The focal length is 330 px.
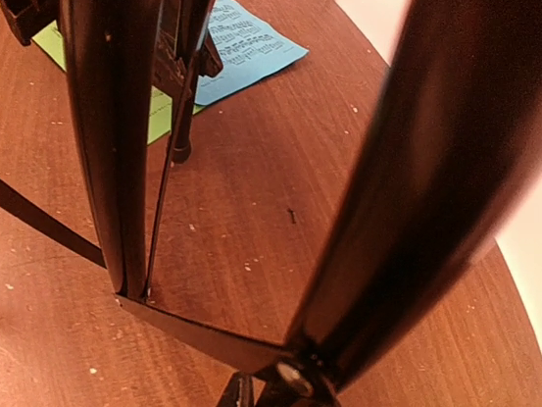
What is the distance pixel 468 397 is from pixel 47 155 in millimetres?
425

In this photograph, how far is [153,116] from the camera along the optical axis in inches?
10.32

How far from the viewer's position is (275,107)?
1.097 feet

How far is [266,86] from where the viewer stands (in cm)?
34.6

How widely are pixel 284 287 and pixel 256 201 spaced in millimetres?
72

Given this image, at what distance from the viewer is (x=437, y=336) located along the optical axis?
0.271 meters

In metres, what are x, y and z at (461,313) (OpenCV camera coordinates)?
(0.201, 0.116, 0.300)

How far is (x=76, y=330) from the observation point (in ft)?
0.531

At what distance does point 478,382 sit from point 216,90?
0.401 m

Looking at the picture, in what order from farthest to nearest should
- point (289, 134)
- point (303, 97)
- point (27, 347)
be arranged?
point (303, 97) > point (289, 134) > point (27, 347)

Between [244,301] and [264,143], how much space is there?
0.147 meters

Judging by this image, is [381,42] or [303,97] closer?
[303,97]

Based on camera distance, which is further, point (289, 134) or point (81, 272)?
point (289, 134)

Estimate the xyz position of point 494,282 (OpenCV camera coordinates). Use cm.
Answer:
(28.9, 10.2, 35.5)

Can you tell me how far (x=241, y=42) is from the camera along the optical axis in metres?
0.372

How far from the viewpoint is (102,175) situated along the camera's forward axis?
0.220ft

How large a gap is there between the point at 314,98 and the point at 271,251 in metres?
0.208

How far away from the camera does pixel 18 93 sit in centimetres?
21.5

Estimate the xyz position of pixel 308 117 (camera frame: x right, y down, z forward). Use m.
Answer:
(0.040, -0.093, 0.348)

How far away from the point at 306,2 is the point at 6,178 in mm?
569

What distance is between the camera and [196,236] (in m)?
0.227

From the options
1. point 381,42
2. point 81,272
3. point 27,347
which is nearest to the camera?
point 27,347

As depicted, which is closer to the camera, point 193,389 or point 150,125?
point 193,389
